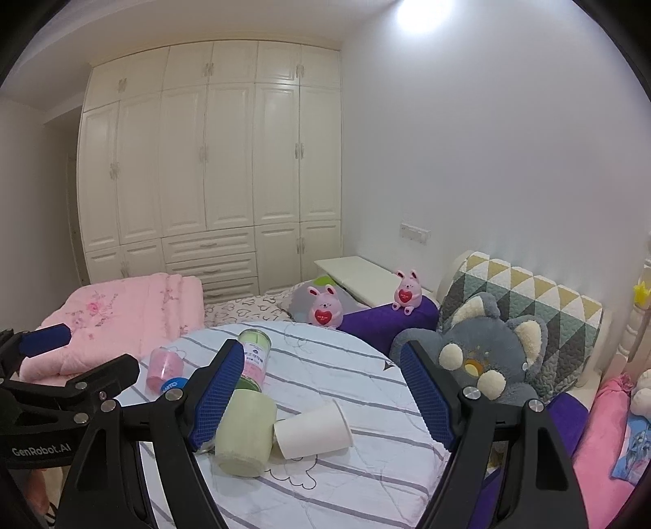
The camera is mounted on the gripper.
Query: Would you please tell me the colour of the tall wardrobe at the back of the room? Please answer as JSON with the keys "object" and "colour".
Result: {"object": "wardrobe", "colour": "white"}
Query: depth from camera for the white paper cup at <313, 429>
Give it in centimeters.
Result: About 26.6 centimeters
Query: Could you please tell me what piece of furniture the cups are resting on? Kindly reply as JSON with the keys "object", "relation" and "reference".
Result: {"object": "cups", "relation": "on", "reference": "table"}
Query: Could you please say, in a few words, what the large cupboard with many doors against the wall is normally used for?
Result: Storing clothes and household items
